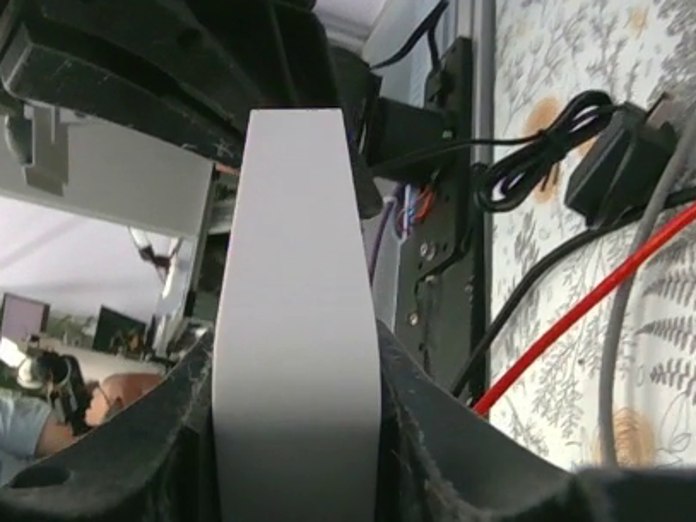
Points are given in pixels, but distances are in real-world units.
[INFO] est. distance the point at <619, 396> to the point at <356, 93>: 28 centimeters
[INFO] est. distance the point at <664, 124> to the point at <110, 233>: 313 centimeters
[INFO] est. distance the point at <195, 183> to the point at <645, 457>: 252 centimeters
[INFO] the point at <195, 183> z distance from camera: 252 centimeters
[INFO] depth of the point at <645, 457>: 8 centimeters
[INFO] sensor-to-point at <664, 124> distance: 36 centimeters
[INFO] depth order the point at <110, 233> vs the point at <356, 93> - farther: The point at <110, 233>
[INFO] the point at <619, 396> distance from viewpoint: 35 centimeters
